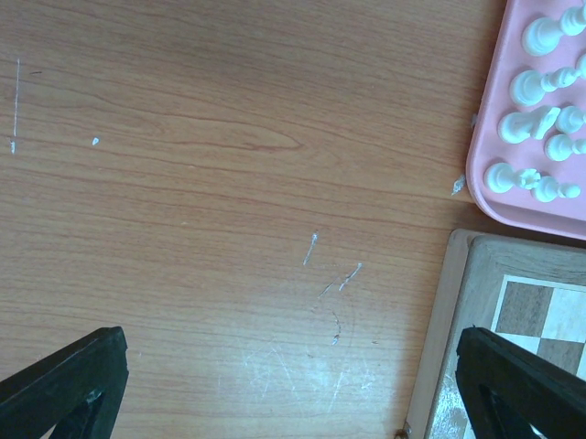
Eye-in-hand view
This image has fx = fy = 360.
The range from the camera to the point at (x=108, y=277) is 8 in.
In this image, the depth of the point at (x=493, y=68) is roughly 8 in.
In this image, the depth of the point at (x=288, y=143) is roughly 8 in.
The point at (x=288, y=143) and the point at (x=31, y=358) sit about 7 in from each other.
